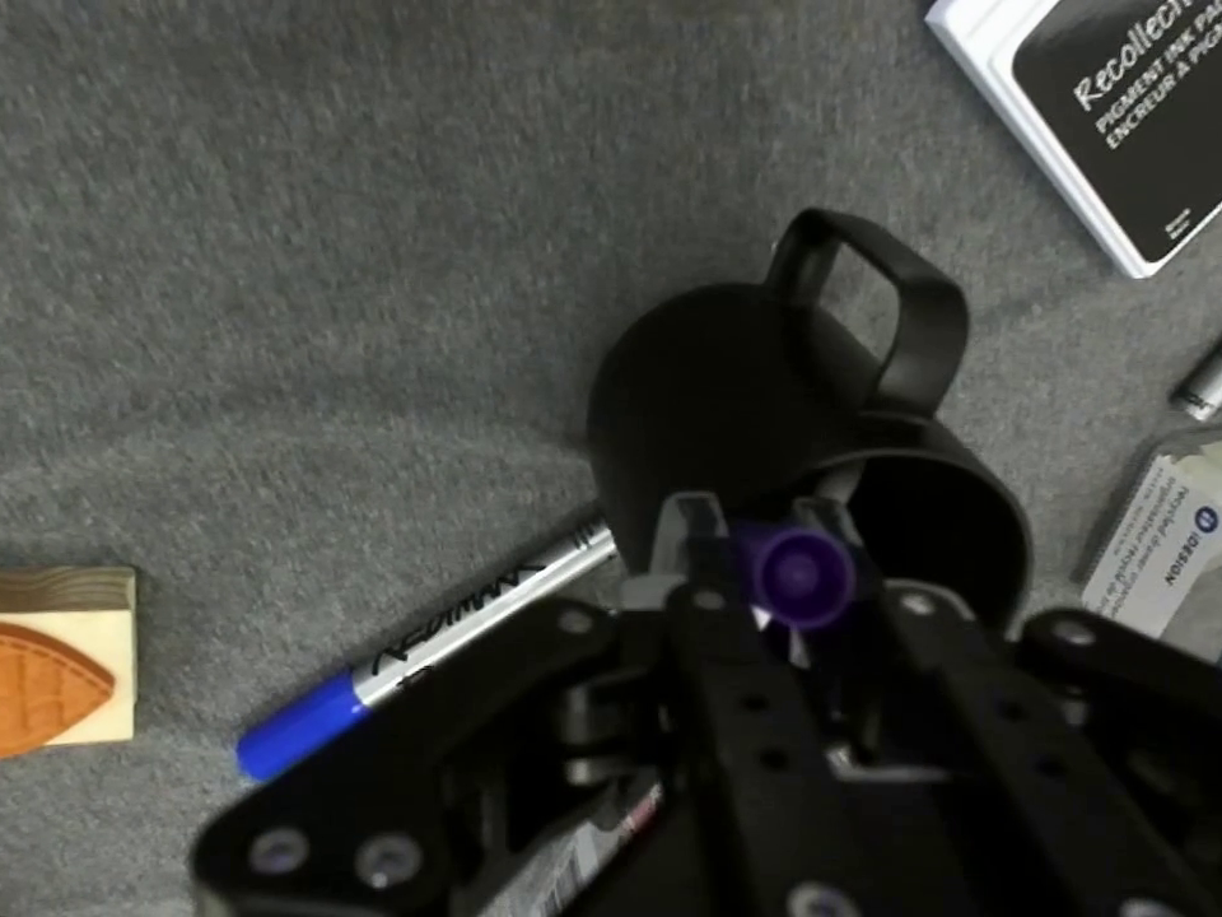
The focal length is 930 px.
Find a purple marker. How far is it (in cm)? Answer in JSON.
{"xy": [805, 576], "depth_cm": 15.1}
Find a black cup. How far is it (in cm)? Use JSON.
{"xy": [718, 383], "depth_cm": 22.0}
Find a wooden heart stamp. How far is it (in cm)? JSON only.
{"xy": [26, 682], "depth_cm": 25.4}
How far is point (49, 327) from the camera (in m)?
0.22
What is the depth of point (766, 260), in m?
0.27
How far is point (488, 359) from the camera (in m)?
0.26
